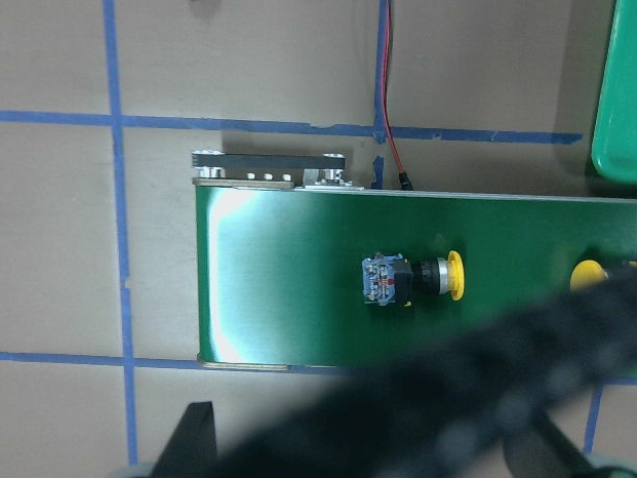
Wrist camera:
**Question:** the depth at pixel (430, 76)? Roughly is fine. Reply in plain English.
**Answer:** About 17 inches.

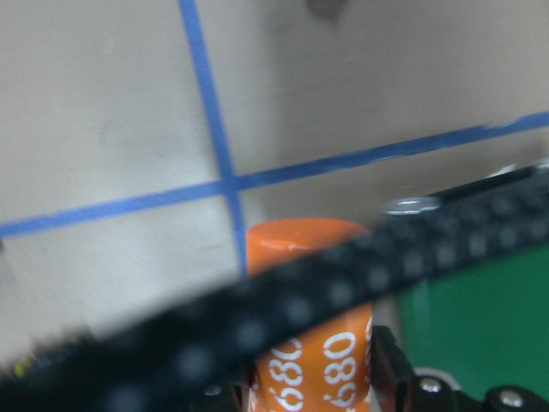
**Question:** the depth at pixel (383, 95)? Roughly is fine. Reply in plain English.
**Answer:** About 10 inches.

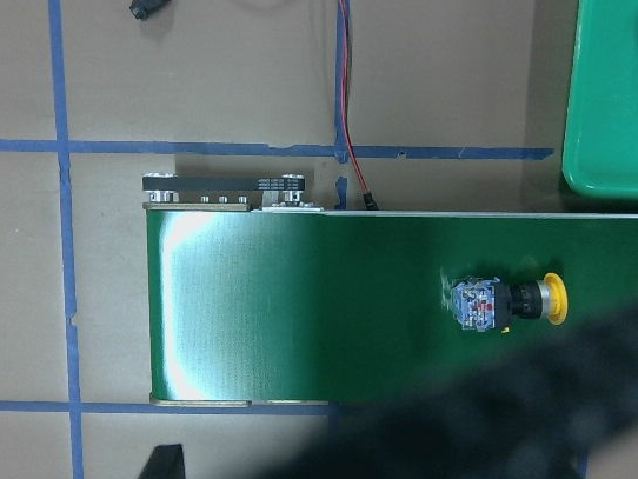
**Question:** the depth at pixel (483, 246)? Roughly is fine. Reply in plain English.
**Answer:** About 17 inches.

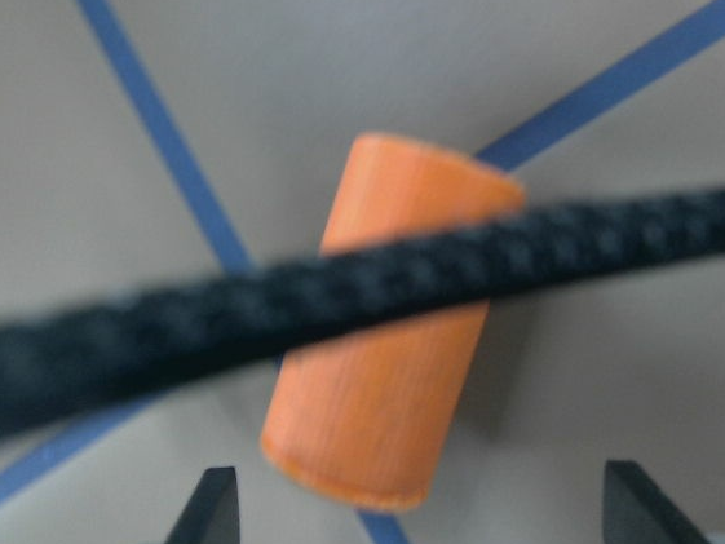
**Question:** the depth at pixel (675, 92)? Roughly is fine. Reply in plain English.
**Answer:** About 7 inches.

